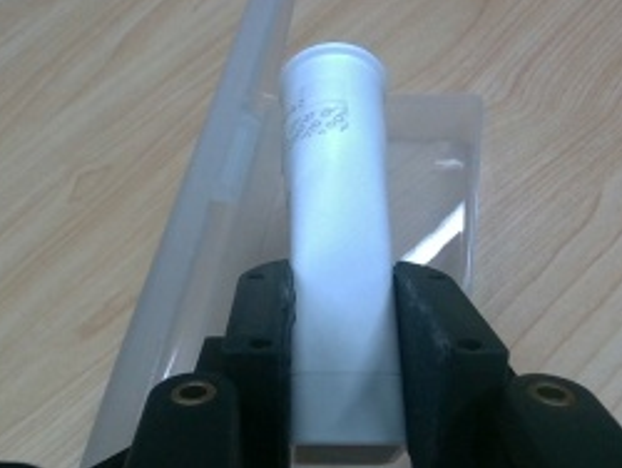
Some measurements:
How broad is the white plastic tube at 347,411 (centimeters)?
About 1.9 centimeters
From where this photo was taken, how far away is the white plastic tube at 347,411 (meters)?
About 0.091 meters
